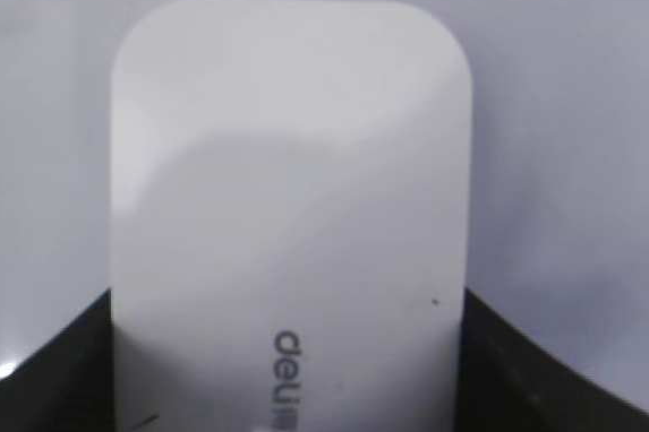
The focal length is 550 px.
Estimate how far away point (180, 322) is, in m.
0.10
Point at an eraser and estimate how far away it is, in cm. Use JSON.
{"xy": [287, 195], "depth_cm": 9.4}
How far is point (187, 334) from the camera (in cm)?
9.7
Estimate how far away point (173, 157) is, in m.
0.09
